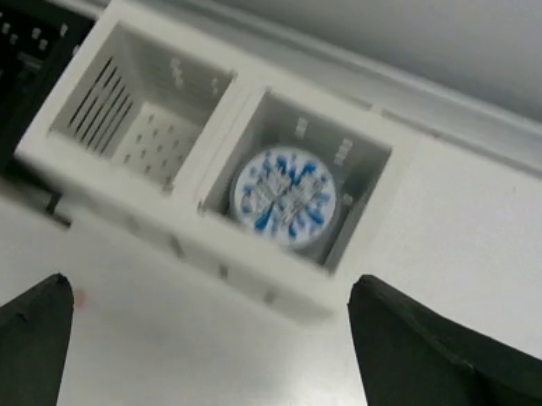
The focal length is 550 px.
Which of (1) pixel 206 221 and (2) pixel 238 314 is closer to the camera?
(1) pixel 206 221

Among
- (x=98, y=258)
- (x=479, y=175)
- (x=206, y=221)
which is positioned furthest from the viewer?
(x=479, y=175)

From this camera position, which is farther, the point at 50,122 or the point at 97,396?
the point at 97,396

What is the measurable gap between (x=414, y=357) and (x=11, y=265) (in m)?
0.36

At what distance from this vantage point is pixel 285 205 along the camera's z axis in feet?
1.04

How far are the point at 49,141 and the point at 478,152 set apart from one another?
1.074ft

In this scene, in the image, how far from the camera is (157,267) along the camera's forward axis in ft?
1.30

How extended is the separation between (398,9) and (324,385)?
28.6cm

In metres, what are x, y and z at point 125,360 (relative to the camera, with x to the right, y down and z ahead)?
(-0.103, 0.111, 0.377)

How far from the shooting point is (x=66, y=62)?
29.6 centimetres

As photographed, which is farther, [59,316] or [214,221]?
[214,221]

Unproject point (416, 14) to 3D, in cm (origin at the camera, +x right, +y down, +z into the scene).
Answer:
(11.0, -14.4, 43.0)

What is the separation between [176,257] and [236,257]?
11.5cm

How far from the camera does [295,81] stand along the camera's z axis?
11.80 inches

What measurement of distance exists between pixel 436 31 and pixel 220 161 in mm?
244

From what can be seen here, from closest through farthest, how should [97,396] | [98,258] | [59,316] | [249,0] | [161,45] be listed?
1. [59,316]
2. [161,45]
3. [97,396]
4. [98,258]
5. [249,0]

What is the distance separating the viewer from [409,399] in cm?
10.7

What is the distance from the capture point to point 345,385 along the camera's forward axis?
1.260ft

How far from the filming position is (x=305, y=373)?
1.261 ft

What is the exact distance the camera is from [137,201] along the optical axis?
276 millimetres

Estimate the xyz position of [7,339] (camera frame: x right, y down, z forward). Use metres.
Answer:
(-0.049, 0.026, 0.098)

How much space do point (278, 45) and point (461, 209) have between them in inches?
8.12

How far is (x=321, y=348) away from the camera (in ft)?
1.28
